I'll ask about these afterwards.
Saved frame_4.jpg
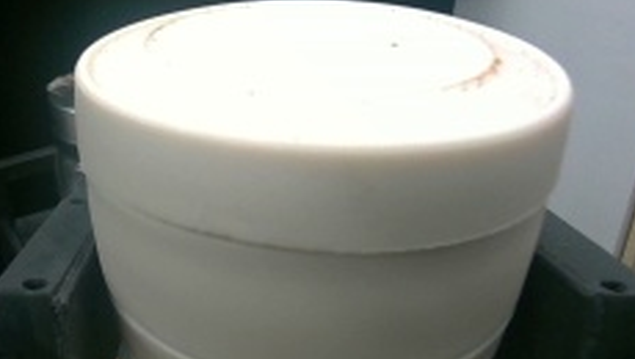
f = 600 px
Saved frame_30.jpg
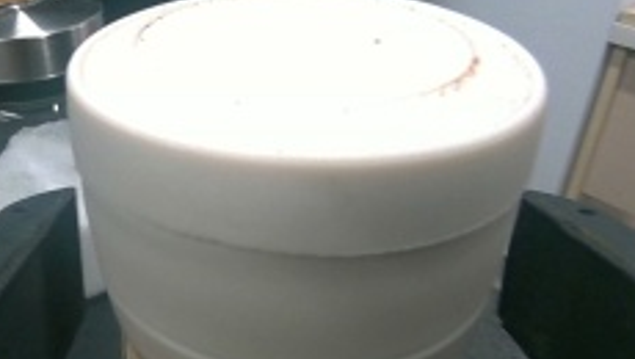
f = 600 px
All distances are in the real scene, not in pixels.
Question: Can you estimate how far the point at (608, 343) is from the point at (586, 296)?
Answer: about 7 mm

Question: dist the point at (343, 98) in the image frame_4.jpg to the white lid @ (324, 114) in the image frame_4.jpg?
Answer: about 5 mm

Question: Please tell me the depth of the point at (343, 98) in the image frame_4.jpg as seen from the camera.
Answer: about 63 mm

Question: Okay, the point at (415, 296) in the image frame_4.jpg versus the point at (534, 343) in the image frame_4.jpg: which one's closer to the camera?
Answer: the point at (415, 296) in the image frame_4.jpg

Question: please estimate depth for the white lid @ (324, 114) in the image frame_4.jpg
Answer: about 59 mm

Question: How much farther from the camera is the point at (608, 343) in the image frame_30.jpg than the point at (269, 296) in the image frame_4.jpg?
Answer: 27 mm

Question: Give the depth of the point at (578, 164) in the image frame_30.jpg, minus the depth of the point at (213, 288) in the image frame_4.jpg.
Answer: 1307 mm

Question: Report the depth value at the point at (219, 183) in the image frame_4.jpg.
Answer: about 56 mm

